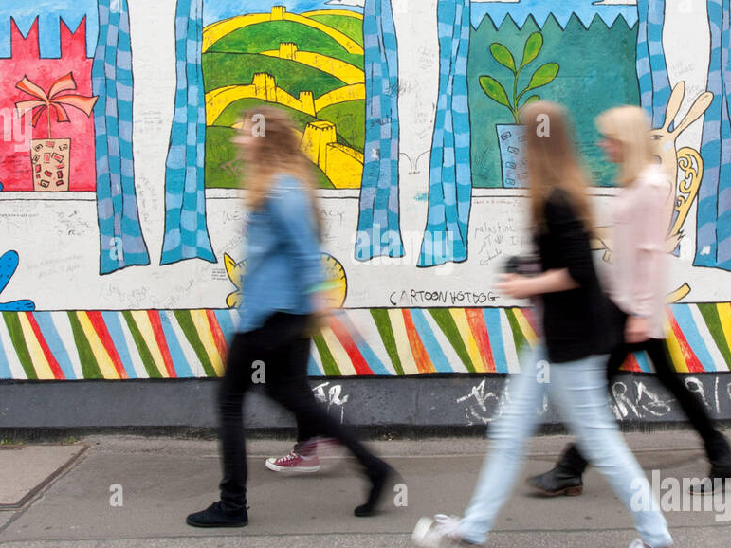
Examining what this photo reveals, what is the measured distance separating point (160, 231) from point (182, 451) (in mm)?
1499

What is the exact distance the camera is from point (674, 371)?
4.25m

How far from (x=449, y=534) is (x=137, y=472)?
2175 mm

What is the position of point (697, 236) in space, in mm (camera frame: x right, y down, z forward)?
(2236, -253, 6003)

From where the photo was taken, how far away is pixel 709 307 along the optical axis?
597 centimetres

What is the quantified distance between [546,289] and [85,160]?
3.82m

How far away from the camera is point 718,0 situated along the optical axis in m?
6.00

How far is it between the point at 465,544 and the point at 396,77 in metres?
3.41

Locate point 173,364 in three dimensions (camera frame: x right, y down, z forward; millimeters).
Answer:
(-1271, 600, 6018)

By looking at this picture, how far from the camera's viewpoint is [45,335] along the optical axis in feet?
20.0

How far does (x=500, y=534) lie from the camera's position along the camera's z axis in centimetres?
394

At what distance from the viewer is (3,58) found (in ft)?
20.2

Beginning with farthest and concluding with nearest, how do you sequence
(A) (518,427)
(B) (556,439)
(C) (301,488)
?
(B) (556,439) → (C) (301,488) → (A) (518,427)

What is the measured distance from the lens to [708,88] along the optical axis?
5.99 m

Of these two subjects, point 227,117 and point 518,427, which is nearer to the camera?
point 518,427

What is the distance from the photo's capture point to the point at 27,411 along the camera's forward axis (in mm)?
5864

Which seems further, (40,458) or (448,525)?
(40,458)

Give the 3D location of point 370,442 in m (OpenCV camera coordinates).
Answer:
(0.03, 1.06, 5.68)

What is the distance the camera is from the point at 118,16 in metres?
6.12

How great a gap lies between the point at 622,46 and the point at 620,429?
2.54 meters

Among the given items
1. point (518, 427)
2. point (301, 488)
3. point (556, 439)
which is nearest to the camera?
point (518, 427)

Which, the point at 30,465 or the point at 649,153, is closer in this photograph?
the point at 649,153

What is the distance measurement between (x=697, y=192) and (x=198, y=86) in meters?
3.41
